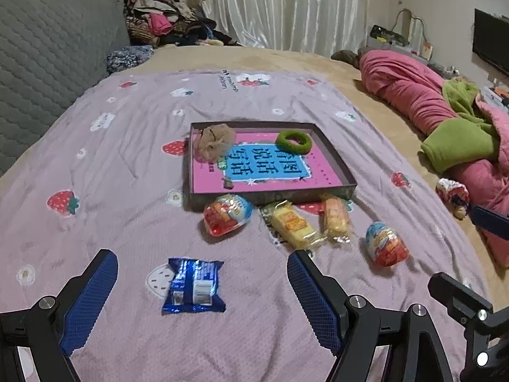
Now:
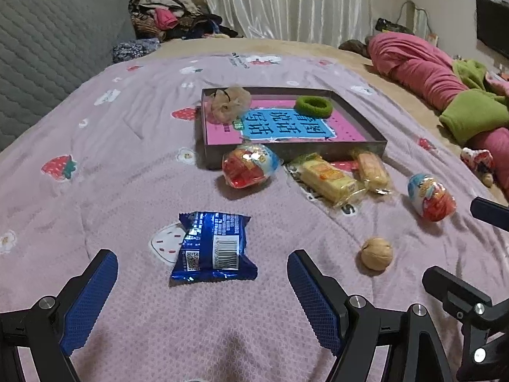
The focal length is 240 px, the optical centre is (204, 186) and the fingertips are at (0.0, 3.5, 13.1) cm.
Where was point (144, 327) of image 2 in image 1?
[143, 347]
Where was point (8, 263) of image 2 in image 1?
[31, 295]
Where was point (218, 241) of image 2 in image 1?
[197, 284]
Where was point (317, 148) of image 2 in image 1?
[289, 193]
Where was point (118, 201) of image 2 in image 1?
[118, 242]
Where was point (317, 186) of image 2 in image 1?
[283, 233]
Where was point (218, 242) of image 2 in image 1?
[197, 285]
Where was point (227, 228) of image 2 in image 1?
[204, 274]
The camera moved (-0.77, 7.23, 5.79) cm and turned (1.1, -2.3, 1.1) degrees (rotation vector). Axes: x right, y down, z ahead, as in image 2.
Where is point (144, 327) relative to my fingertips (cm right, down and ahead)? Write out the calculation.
Same point in image 1: (143, 347)
Lens distortion: too large to triangulate
Depth by eye ≈ 16.0 cm
Right of the camera ≈ -4.7 cm
Down from the camera ≈ 11.0 cm
Offset = (right, down, depth) - fingertips = (-4.7, 11.0, 16.0) - (0.0, 3.5, 13.1) = (-4.7, 7.5, 2.9) cm
Would the fingertips close on that exact spot? no
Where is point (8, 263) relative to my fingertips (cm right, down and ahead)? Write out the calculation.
Same point in image 1: (31, 295)
Lens distortion: noticeable, but triangulation still works here
With the camera's turn undone = (31, 295) rotated by (-1.1, 2.3, -1.1) degrees = (46, 301)
Shift in x = 46 - 8 = 38 px
Pixels from centre = 46 - 204 = -158 px
Depth = (focal length · move right - pixels from centre · move ahead) / shift = (240 · (-0.77) - (-158) · 5.79) / 38 = (-184.8 - (-914.82)) / 38 = 730.02 / 38 = 19.2 cm
Right of the camera ≈ -22.2 cm
Down from the camera ≈ 8.7 cm
Offset = (right, down, depth) - fingertips = (-22.2, 8.7, 19.2) - (0.0, 3.5, 13.1) = (-22.2, 5.2, 6.1) cm
Would the fingertips close on that exact spot? no
